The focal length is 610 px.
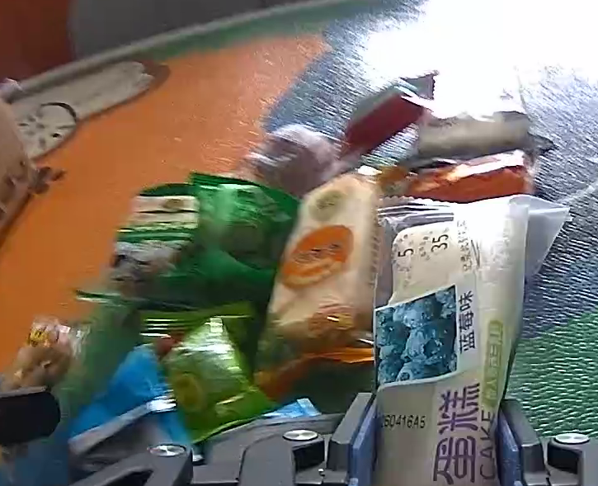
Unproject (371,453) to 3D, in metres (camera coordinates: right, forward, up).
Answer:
(0.014, 0.121, -0.043)

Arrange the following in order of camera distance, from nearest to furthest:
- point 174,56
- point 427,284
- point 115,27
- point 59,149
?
1. point 427,284
2. point 59,149
3. point 174,56
4. point 115,27

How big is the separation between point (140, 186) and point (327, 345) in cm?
20.0

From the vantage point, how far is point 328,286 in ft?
0.688

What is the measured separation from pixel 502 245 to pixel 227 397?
0.333 ft

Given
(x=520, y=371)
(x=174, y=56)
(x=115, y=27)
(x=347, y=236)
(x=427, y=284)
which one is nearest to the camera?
(x=427, y=284)

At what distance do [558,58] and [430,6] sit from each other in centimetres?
14.2

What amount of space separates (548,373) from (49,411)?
17.2 centimetres

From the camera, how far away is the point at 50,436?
22.2 centimetres

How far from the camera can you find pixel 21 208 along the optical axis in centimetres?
39.1

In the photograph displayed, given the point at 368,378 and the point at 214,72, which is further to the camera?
the point at 214,72

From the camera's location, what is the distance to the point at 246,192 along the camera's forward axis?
252mm

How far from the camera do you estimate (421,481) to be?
11.9 cm

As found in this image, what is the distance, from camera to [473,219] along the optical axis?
0.157 meters

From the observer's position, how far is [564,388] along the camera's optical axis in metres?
0.178

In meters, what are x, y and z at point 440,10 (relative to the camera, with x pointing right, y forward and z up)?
(0.100, 0.434, 0.177)

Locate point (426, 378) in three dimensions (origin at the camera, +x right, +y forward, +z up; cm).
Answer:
(2.8, 13.3, -3.0)

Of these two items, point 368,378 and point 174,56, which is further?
point 174,56

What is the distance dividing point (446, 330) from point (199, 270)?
4.92 inches

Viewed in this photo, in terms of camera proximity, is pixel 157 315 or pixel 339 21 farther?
pixel 339 21

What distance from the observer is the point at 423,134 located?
10.53 inches

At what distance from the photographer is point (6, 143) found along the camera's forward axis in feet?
1.207

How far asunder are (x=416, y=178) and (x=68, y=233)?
0.207 metres
